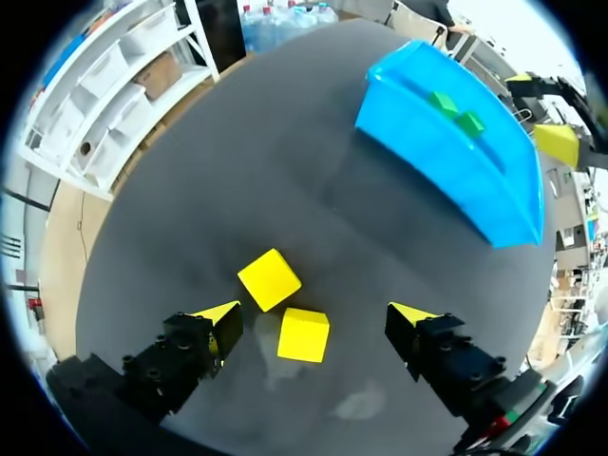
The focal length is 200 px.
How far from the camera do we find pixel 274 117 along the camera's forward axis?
0.18m

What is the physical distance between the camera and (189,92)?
97.6 cm

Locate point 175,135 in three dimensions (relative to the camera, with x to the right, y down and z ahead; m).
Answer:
(-0.154, -0.108, 0.165)

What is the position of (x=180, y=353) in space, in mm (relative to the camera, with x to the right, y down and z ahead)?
(-48, 45, 51)

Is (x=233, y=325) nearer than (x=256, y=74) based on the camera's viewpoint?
Yes

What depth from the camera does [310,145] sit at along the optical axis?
0.567 ft

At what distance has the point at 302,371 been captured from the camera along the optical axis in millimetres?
139

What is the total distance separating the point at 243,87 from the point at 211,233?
17.5 cm

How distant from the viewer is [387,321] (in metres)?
0.10

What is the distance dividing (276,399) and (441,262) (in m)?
0.20

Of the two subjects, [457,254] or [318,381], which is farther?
[457,254]

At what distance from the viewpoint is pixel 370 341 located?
0.15 m

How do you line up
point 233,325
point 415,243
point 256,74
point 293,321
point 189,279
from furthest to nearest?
point 256,74, point 415,243, point 189,279, point 293,321, point 233,325

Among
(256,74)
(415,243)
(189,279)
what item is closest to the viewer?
(189,279)

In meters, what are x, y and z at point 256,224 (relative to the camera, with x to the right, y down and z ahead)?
(-0.046, -0.006, 0.157)

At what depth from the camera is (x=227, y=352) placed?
7.8 cm

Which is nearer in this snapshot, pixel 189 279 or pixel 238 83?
pixel 189 279

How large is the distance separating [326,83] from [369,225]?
178mm

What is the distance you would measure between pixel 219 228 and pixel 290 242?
60 millimetres

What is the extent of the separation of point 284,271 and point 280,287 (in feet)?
0.04

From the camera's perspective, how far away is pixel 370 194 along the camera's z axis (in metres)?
0.17

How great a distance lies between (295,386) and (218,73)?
168.6 centimetres

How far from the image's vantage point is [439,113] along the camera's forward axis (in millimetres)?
105
